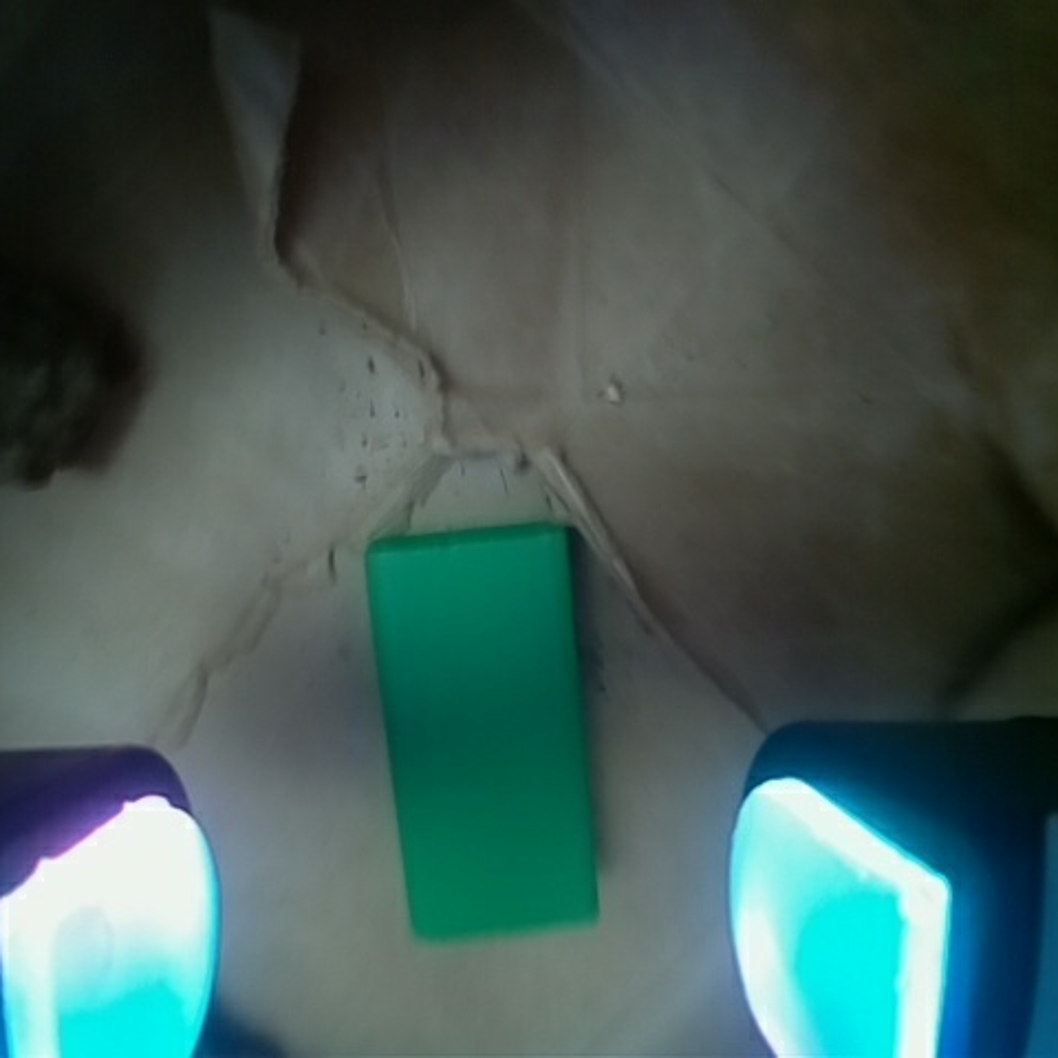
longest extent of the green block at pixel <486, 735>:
60 mm
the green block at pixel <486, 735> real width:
29 mm
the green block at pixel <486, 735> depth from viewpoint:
105 mm
